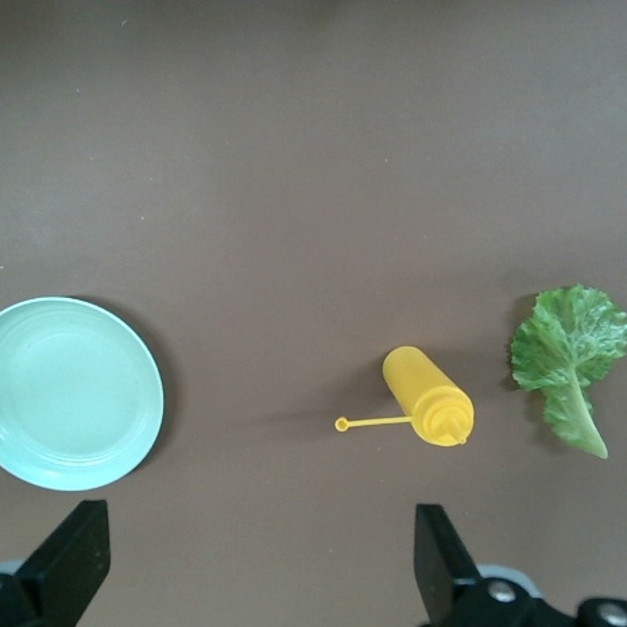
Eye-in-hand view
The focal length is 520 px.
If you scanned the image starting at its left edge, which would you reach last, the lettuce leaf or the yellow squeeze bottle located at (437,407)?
the lettuce leaf
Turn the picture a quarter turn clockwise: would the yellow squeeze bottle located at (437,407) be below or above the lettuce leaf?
above
